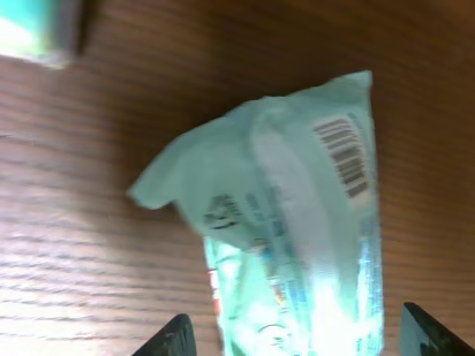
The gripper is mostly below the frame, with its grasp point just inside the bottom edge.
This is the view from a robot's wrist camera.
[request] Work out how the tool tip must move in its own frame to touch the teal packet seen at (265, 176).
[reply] 0.005 m left, 0.039 m up, 0.017 m forward
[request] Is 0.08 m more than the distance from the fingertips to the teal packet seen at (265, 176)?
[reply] Yes
